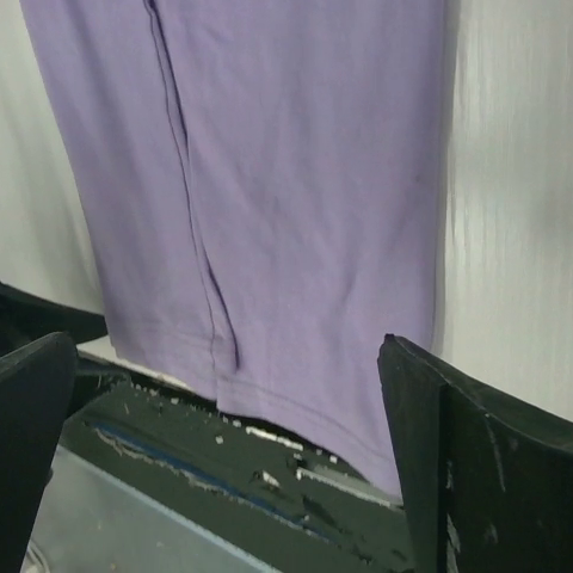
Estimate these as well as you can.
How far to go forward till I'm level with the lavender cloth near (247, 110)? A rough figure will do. approx. 5 inches
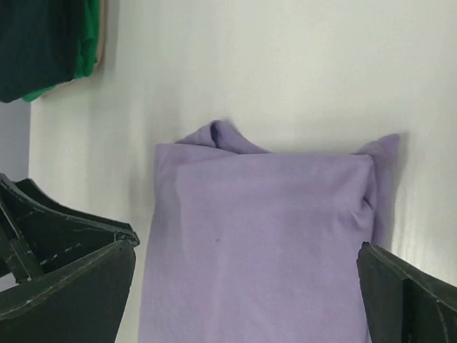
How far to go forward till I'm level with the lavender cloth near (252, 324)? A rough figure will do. approx. 2 inches
